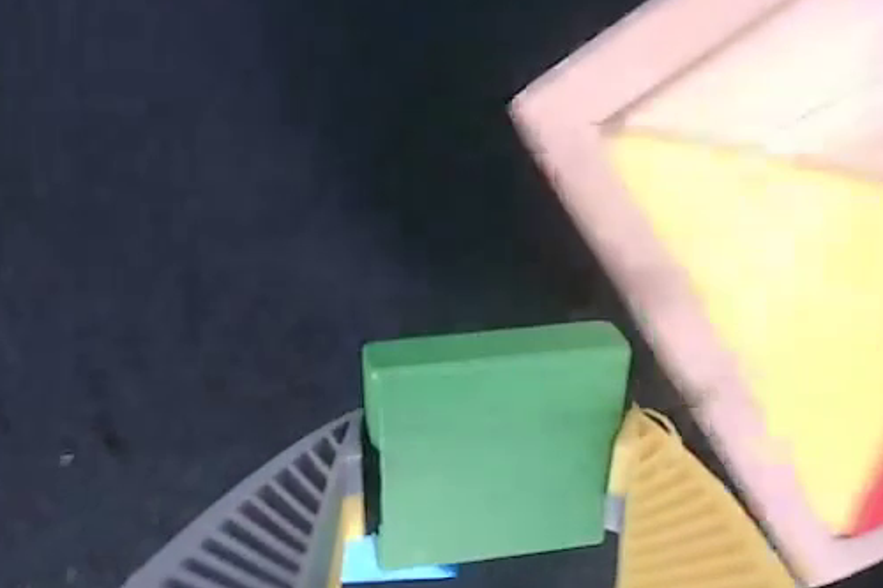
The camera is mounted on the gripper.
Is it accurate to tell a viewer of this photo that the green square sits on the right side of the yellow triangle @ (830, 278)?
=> No.
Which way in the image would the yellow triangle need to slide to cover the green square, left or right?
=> Left.
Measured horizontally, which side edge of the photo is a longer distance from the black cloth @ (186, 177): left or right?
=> Right.
